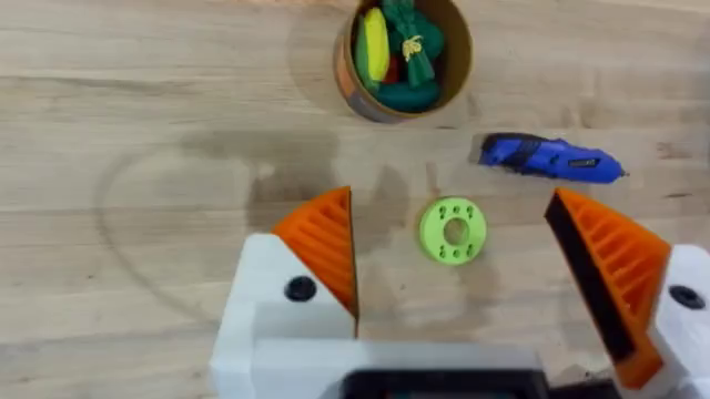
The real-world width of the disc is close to 10 centimeters.
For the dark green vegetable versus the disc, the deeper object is the disc.
